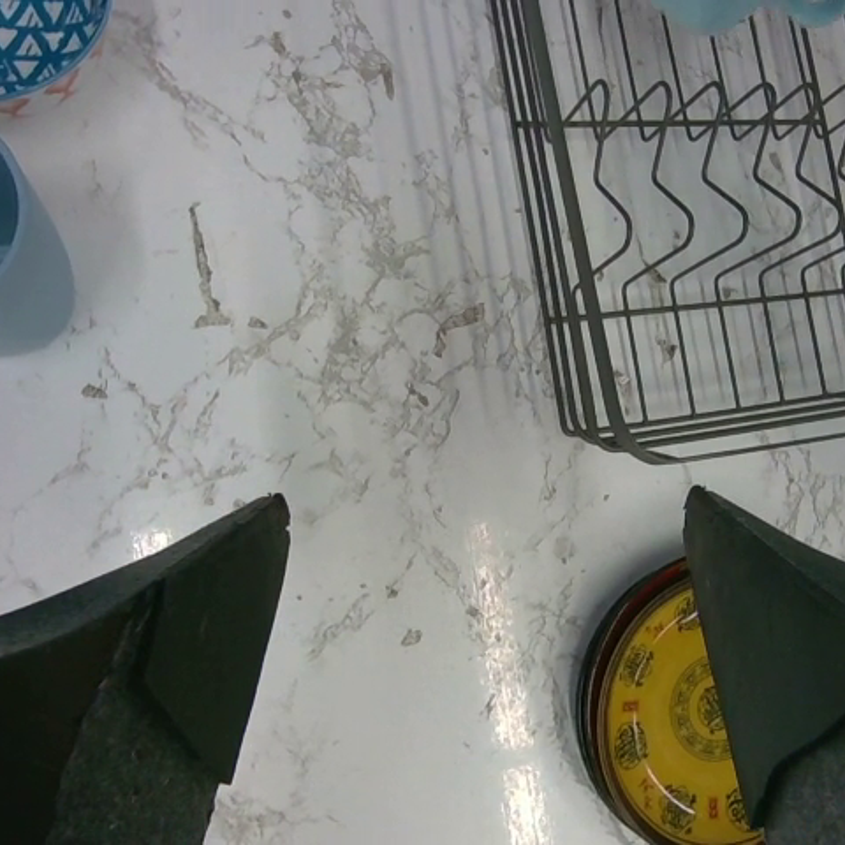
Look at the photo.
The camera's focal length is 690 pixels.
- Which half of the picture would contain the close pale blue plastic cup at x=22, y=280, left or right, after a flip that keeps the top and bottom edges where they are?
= right
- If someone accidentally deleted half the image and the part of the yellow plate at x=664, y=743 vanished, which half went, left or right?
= right
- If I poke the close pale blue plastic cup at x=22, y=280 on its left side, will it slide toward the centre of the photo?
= yes
